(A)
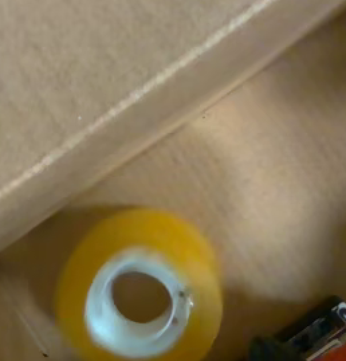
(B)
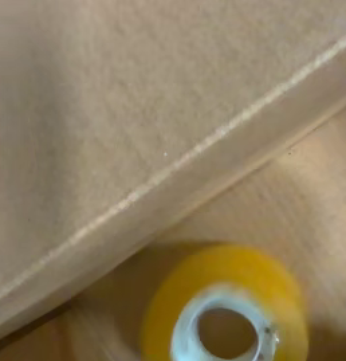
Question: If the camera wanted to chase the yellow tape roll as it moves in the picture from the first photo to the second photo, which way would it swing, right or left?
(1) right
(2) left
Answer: 1

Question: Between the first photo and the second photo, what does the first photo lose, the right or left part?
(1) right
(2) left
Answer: 2

